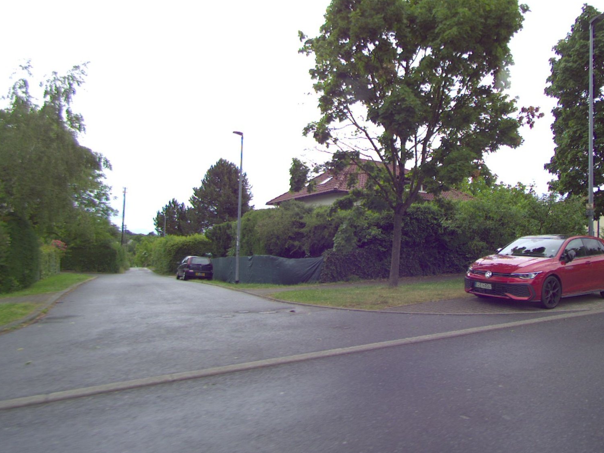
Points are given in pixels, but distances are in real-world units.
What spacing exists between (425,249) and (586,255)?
27.6ft

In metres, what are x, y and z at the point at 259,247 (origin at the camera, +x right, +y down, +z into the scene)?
(-2.00, 0.99, 19.38)

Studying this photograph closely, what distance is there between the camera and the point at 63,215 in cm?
1548

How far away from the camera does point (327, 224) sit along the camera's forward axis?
15.4 meters

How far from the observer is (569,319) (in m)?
6.38

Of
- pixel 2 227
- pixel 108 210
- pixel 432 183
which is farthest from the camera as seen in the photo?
pixel 108 210

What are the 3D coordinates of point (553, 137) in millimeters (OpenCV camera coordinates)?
(11733, -4015, 17589)

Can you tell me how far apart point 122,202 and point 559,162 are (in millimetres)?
49528

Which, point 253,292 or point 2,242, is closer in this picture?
point 253,292

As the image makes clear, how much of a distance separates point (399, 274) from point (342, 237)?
13.7 feet

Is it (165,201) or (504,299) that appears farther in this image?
(165,201)

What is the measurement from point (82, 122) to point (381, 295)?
12.0m

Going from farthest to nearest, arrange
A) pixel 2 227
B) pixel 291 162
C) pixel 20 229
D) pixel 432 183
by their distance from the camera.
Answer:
pixel 20 229 → pixel 2 227 → pixel 291 162 → pixel 432 183

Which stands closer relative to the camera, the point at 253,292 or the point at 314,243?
the point at 253,292

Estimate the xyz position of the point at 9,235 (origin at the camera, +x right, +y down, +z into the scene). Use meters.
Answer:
(-10.83, 0.32, 15.92)

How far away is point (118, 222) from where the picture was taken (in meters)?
53.9

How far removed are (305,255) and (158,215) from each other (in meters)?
42.0

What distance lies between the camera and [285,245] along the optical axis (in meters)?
18.1

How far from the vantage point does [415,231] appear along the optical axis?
16.0m

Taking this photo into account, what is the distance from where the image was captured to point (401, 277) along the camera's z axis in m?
13.8

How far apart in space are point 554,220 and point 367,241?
6.67 metres

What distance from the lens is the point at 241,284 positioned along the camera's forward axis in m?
14.3

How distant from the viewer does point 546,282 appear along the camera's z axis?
761 centimetres
